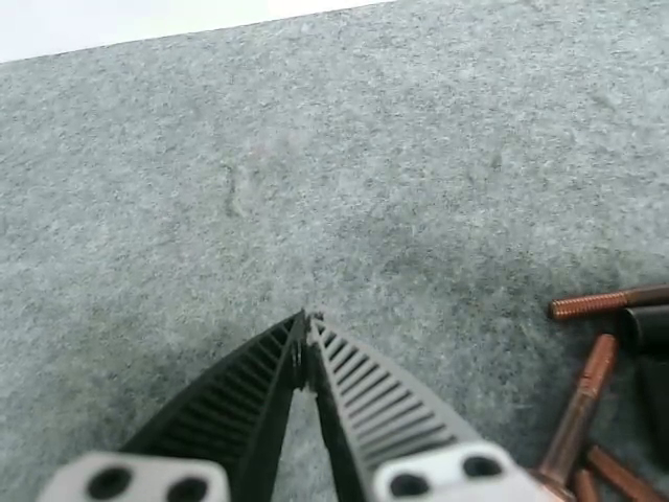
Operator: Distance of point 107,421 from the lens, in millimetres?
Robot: roughly 198 millimetres
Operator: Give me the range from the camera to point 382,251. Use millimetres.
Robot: roughly 229 millimetres
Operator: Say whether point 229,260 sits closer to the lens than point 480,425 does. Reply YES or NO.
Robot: NO
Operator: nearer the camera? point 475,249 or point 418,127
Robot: point 475,249
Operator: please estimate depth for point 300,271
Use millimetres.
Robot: roughly 229 millimetres
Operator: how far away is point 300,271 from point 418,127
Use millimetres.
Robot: roughly 119 millimetres
